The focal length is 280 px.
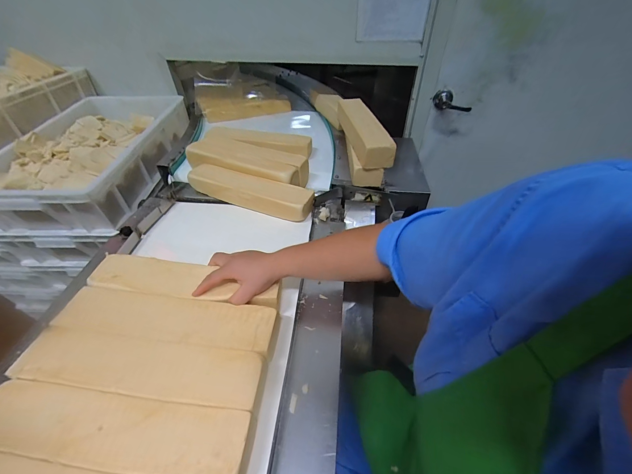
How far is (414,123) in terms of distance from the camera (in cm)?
106.2

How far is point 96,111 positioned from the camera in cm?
114.7

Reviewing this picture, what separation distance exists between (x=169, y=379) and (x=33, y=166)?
86.7cm

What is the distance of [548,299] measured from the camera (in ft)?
0.657

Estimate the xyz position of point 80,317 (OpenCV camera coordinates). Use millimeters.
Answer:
(-377, 129, 446)

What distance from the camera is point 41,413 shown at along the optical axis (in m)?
0.357

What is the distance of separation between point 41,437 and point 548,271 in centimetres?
56.9

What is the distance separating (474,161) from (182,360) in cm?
122.0

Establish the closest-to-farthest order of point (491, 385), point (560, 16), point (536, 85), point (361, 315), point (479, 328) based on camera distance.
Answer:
point (491, 385)
point (479, 328)
point (361, 315)
point (560, 16)
point (536, 85)

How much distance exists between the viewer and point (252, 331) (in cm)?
42.7

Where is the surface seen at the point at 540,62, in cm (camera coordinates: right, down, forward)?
(69.2, -53.8, 85.8)

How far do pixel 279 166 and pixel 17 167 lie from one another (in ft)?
2.599

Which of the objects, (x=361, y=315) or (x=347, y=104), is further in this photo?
(x=347, y=104)

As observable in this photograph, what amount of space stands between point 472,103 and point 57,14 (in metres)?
1.625

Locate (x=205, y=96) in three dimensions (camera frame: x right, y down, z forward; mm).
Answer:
(-482, -612, 1211)

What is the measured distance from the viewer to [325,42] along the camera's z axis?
3.245ft

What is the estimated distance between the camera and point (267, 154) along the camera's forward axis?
783 millimetres

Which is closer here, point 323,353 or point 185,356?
point 185,356

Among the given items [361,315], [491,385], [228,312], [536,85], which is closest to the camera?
[491,385]

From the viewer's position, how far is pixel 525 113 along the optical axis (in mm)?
1003

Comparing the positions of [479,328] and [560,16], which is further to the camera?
[560,16]

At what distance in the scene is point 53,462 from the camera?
12.66 inches

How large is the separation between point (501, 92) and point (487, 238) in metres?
0.949
